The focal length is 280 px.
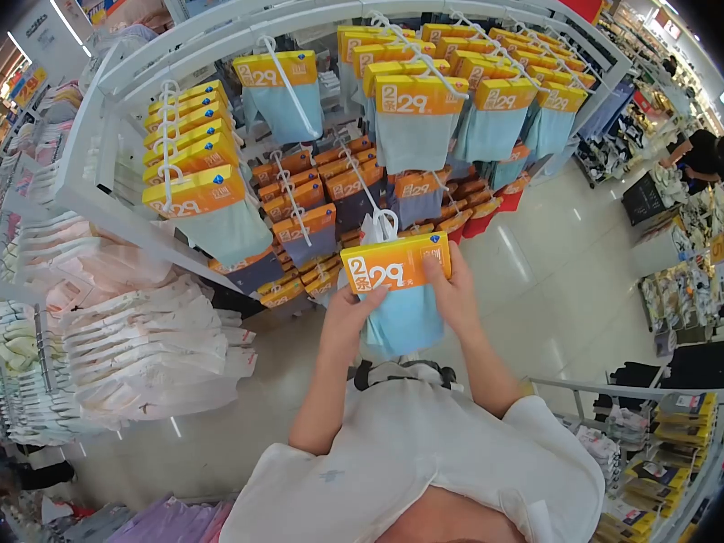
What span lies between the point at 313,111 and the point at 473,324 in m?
0.448

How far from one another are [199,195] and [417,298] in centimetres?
31.6

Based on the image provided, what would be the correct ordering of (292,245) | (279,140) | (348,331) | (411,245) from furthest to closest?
(292,245) → (279,140) → (348,331) → (411,245)

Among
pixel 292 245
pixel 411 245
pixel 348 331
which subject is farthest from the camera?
pixel 292 245

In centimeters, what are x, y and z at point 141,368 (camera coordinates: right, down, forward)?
(-47.7, 20.6, 43.5)

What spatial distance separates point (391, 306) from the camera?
0.373 metres

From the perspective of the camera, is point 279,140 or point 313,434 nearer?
point 313,434

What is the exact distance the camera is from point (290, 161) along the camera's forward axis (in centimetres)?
60.6

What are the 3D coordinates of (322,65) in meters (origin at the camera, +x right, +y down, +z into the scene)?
(-0.081, -0.459, 0.486)

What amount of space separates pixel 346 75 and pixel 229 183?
1.015ft

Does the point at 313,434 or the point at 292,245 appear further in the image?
the point at 292,245

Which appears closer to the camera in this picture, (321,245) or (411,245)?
(411,245)

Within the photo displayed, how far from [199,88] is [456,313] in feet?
1.716

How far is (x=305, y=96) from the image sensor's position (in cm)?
42.1

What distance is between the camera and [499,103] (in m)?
0.378

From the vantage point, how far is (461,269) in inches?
13.48

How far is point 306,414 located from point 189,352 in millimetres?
374

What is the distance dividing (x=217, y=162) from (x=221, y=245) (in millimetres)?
150

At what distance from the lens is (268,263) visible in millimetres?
628

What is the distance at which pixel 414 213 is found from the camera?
708 millimetres

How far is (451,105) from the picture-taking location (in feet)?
1.181

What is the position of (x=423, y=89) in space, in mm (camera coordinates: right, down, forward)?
(90, -261, 330)

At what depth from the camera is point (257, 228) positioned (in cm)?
40.6
